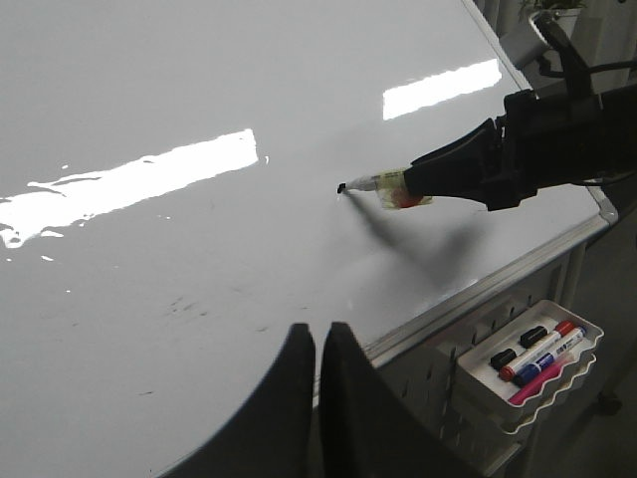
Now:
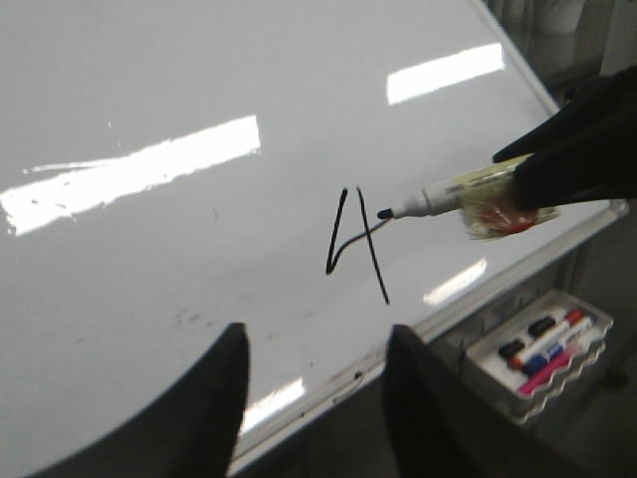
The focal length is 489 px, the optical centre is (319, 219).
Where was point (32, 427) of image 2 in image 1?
[22, 407]
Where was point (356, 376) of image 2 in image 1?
hidden
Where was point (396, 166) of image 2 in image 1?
[391, 169]
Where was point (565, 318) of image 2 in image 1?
[556, 328]
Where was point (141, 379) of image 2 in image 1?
[134, 364]
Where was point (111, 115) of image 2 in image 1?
[114, 107]
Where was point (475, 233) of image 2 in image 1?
moved
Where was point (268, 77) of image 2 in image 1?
[268, 78]
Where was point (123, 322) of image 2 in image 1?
[118, 307]
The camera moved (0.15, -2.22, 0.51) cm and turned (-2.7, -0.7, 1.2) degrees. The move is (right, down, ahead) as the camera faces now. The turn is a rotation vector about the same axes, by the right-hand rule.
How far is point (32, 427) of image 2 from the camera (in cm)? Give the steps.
Match in image 1: (22, 407)
Lens distortion: small
Corrected for the turn = (22, 407) rotated by (2.7, 0.7, -1.2) degrees = (39, 386)
Parallax in y = 386 − 427 = -41 px
Pixels from centre = 386 − 219 = 167 px
Depth = (focal length × move down − pixels from centre × move ahead) ÷ parallax = (489 × (-2.22) − 167 × 0.51) ÷ (-41) = (-1085.58 − 85.17) ÷ (-41) = -1170.75 ÷ (-41) = 28.6 cm
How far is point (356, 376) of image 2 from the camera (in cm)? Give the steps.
Match in image 1: hidden, so can't triangulate
Depth by eye ≈ 36.8 cm
